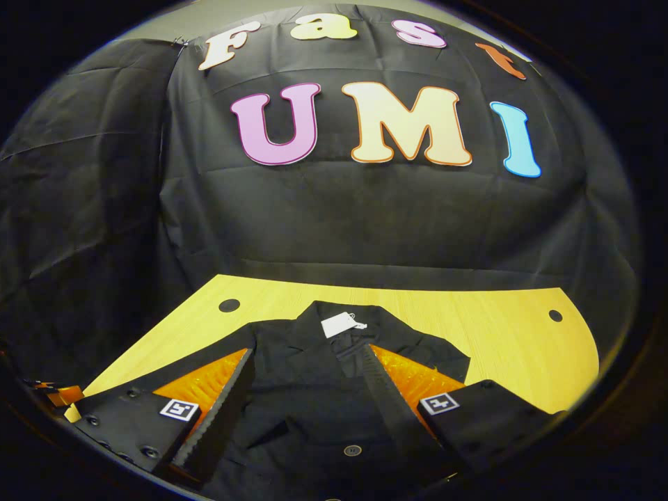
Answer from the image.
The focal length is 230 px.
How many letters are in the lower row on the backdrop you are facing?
There are three letters in the lower row.
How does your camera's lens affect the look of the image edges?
Curved fisheye distortion, dark corners
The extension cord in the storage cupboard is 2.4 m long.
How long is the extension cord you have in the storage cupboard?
2.4 m
distance from camera to the single white tag seen at (339, 324)?
Roughly 16.9 inches.
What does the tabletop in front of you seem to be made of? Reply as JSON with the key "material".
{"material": "wood"}
